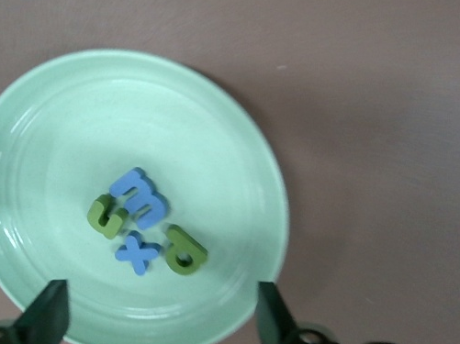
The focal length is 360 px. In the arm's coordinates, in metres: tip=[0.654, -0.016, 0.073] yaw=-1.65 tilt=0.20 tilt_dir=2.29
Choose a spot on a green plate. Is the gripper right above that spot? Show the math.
Green plate: at (91, 116)
Where the gripper would land: (182, 243)
Error right in the picture ≈ -0.057 m
Error up in the picture ≈ 0.081 m
Picture right, in the arm's axes = (cos(yaw), sin(yaw)) = (cos(-1.65), sin(-1.65)) = (-0.079, -0.997)
Picture up, in the arm's axes = (-sin(yaw), cos(yaw)) = (0.997, -0.079)
Move = error right · picture right + error up · picture up = -0.057 · (-0.079, -0.997) + 0.081 · (0.997, -0.079) = (0.085, 0.050) m
Target = tip + move = (0.654, -0.016) + (0.085, 0.050) = (0.739, 0.034) m
Distance to move = √(0.085² + 0.050²) = 0.099 m
Lined up (within 0.02 m)? 0.099 ≥ 0.02, so no
